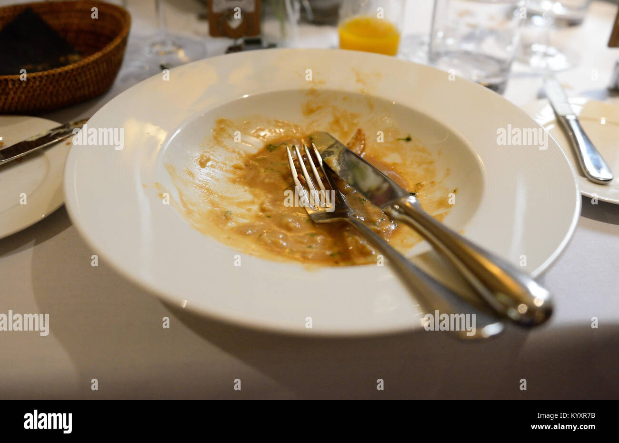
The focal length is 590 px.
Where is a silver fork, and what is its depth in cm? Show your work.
Location: (395, 259)
Edge pixels: (286, 149), (486, 337)
Apparent size = sqrt((486 - 286)^2 + (337 - 149)^2) = 274 px
Actual size ≈ 14.4 cm
Distance from the camera = focal length * actual size / apparent size = 590 * 14.4 / 274 = 31.0 cm
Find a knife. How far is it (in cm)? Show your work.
Location: (441, 238)
Edge pixels: (309, 135), (547, 317)
Apparent size = sqrt((547 - 309)^2 + (317 - 135)^2) = 300 px
Actual size ≈ 15.3 cm
Distance from the camera = focal length * actual size / apparent size = 590 * 15.3 / 300 = 30.1 cm
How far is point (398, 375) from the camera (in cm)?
33.7
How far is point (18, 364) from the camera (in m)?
0.319
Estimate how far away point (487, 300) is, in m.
0.284
